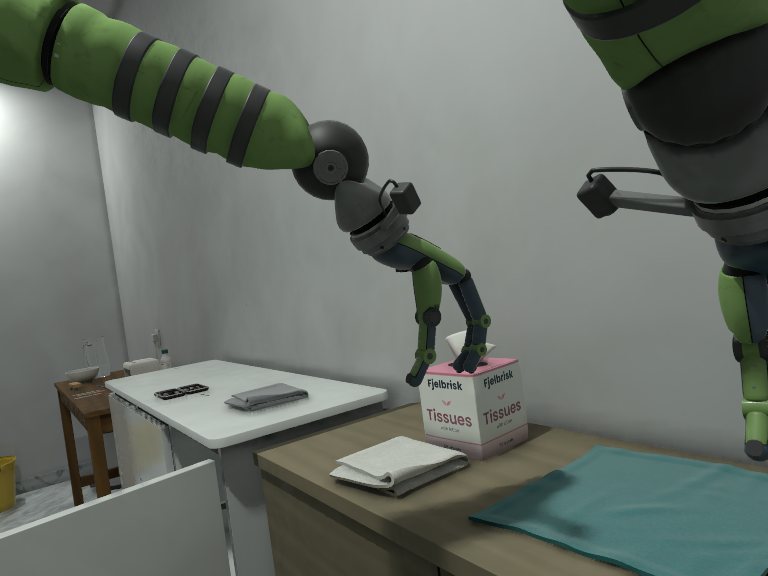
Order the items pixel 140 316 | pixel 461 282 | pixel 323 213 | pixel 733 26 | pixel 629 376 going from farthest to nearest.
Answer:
pixel 140 316
pixel 323 213
pixel 629 376
pixel 461 282
pixel 733 26

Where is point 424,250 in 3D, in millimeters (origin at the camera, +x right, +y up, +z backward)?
(42, 39, -584)

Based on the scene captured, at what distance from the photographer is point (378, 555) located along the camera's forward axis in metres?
0.688

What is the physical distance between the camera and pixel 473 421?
0.792m

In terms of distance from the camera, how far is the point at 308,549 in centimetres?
85.8

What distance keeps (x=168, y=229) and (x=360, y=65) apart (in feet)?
5.608

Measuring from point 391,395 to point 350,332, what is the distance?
202 millimetres

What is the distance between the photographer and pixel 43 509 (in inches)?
122.17

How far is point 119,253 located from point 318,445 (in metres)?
3.151

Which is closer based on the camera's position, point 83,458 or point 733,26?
point 733,26

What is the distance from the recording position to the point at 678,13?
0.240m

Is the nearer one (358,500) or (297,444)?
(358,500)

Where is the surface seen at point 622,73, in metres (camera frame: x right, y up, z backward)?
(0.123, 0.111, -0.289)

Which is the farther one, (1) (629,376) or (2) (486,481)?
(1) (629,376)

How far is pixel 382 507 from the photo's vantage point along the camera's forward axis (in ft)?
2.229

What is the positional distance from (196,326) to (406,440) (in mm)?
1799

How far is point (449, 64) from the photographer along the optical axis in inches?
39.18

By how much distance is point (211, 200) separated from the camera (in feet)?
6.853

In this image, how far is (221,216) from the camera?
2.023m

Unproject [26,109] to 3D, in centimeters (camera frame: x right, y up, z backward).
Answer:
(-226.9, 113.3, -355.0)

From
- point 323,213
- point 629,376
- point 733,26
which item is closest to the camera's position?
point 733,26

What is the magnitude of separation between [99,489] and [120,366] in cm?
194.6

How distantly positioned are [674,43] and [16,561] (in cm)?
99.4
